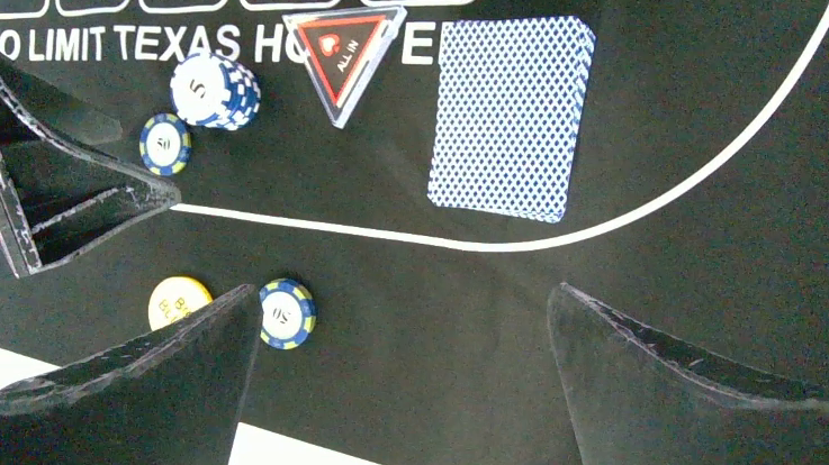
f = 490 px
* **the red-black triangle marker L-R distance from jaws:** Left 1.2 inches
* **remaining stroke from the gripper tips to the red-black triangle marker:** 6.7 inches
